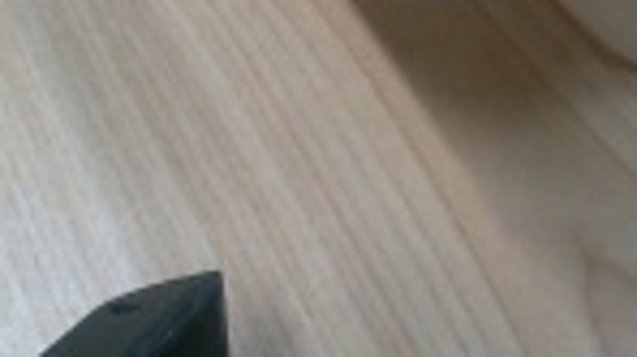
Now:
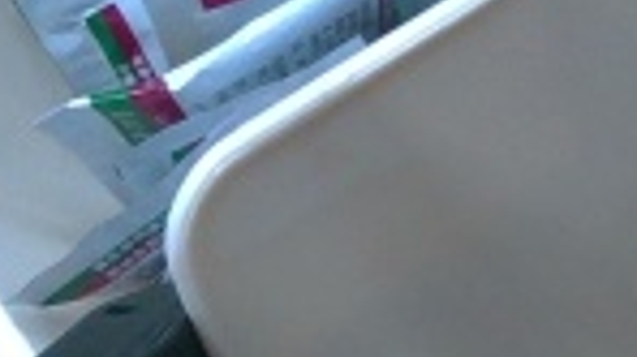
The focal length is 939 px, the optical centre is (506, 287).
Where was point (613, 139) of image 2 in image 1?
out of view
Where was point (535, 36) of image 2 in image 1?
out of view
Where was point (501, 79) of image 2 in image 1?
out of view
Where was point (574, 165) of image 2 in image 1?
out of view
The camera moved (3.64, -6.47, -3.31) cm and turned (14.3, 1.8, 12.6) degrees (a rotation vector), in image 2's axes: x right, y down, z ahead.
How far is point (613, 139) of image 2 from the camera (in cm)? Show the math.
Same point in image 1: out of view, so can't triangulate
Estimated depth: about 10.1 cm
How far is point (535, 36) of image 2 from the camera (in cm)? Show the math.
Same point in image 1: out of view, so can't triangulate
Estimated depth: about 8.4 cm
